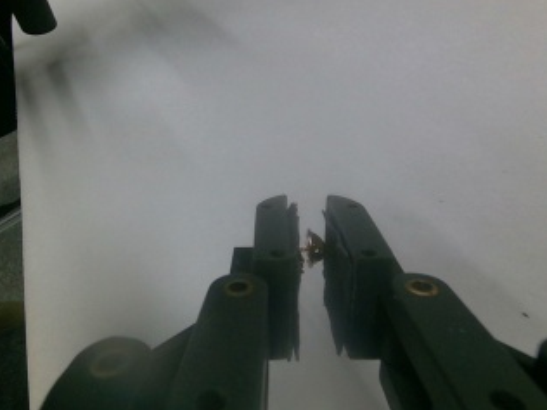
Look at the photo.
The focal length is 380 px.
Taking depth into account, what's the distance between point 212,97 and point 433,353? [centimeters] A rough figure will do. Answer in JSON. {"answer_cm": 19}
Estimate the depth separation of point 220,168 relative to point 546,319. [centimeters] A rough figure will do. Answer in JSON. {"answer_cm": 7}
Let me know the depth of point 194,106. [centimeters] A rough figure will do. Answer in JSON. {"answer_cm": 21}
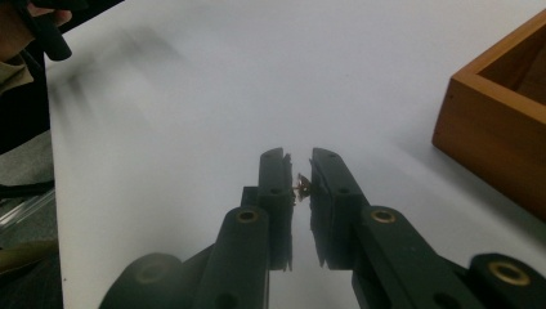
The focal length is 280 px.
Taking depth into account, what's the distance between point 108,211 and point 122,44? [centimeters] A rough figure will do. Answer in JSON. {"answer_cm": 25}
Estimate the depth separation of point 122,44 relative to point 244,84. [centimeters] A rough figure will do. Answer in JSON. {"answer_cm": 11}
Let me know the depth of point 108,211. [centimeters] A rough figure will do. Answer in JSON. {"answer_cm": 20}
